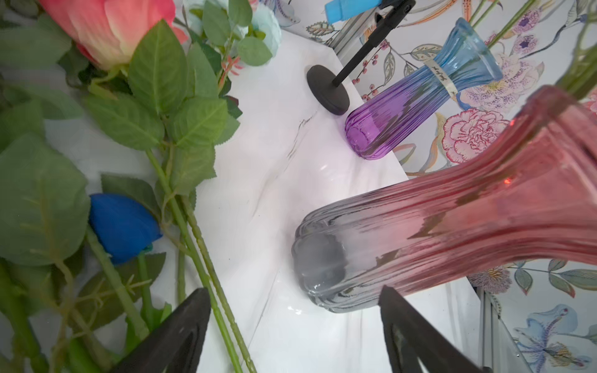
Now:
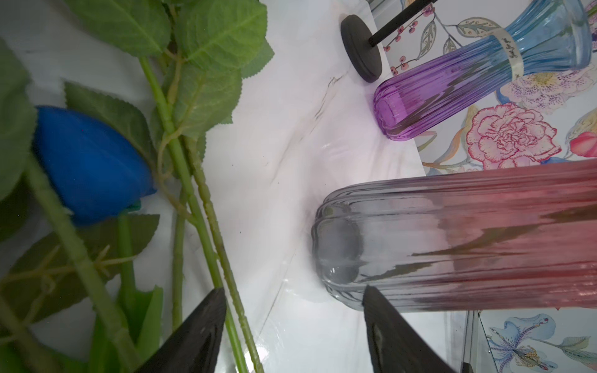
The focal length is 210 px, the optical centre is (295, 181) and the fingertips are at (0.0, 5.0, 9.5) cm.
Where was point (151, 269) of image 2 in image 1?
[162, 292]
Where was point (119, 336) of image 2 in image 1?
[143, 334]
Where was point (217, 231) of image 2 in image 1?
[208, 259]
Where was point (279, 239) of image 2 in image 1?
[263, 260]
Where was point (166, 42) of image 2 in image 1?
[162, 136]
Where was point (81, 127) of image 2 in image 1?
[114, 203]
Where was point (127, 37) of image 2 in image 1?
[138, 140]
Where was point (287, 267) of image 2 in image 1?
[272, 284]
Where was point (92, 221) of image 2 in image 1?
[123, 260]
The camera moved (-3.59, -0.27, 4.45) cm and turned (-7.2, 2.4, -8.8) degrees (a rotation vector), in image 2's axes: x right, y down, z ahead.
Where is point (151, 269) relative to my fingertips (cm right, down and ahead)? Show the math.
Same point in image 1: (162, 292)
Lens distortion: small, but non-square pixels can throw off triangulation
Depth by eye ≈ 10.6 cm
Right of the camera ≈ -7.3 cm
Down from the camera ≈ 4.2 cm
From the fingertips = (right, down, depth) − fingertips = (-7.3, 4.2, 10.6) − (0.0, 5.0, 9.5) = (-7.3, -0.8, 1.1) cm
If I closed now, would that point be between the fingertips? no
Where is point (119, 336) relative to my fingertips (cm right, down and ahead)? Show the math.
Same point in image 1: (143, 334)
Lens distortion: small, but non-square pixels can throw off triangulation
Depth by eye ≈ 7.5 cm
Right of the camera ≈ -6.4 cm
Down from the camera ≈ 5.2 cm
From the fingertips = (right, down, depth) − fingertips = (-6.4, 5.2, 7.5) − (0.0, 5.0, 9.5) = (-6.4, 0.2, -2.0) cm
If I closed now, would that point be between the fingertips? no
